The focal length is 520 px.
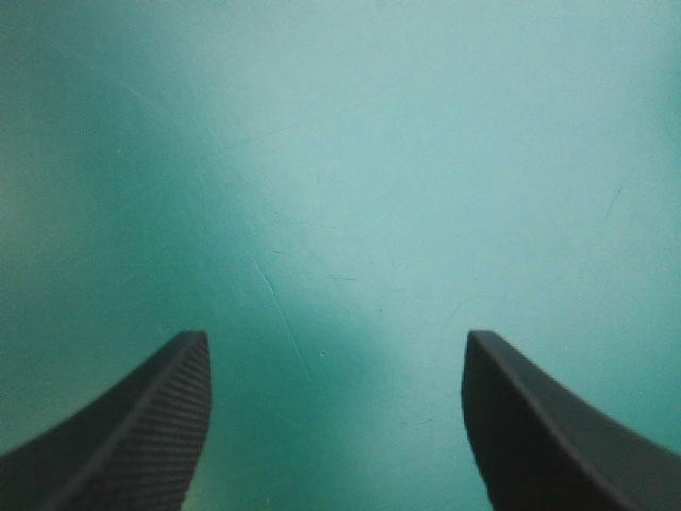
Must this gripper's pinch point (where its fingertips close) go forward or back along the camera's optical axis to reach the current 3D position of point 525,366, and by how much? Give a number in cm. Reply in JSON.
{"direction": "back", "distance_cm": 2.2}

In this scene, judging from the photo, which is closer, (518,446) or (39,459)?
(39,459)

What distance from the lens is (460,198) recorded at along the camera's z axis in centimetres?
31.0

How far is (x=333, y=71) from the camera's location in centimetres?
32.4

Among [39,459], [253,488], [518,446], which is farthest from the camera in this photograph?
[253,488]

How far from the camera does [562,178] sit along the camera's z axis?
1.030 ft

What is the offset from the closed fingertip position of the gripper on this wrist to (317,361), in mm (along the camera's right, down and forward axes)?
(-12, 42, 174)

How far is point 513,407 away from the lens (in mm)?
92

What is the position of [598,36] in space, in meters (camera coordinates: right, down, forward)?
(0.164, -0.120, 0.332)

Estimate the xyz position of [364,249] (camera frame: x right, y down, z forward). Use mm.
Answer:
(16, 12, 304)

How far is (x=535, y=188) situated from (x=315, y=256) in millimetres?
136

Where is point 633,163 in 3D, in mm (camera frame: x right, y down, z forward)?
(177, -39, 317)

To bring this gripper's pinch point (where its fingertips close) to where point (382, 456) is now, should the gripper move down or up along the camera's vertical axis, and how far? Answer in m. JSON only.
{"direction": "down", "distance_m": 0.091}

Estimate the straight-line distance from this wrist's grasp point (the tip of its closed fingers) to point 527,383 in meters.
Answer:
0.04

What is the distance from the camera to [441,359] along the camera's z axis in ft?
0.96

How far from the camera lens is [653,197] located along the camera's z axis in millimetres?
313

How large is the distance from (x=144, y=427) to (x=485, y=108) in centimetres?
28.7

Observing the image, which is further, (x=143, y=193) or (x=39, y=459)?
(x=143, y=193)

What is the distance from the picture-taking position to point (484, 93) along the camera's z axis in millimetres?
323

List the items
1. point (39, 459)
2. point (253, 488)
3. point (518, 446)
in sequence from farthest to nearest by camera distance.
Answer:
point (253, 488)
point (518, 446)
point (39, 459)

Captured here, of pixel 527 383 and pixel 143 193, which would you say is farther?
pixel 143 193

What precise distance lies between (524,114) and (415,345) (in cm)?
15.4

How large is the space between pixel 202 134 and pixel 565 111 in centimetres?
21.9

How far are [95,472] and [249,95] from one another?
278 mm

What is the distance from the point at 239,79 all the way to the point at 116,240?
0.12 meters

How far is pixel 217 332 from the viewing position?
295mm

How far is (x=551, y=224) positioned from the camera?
1.014 ft
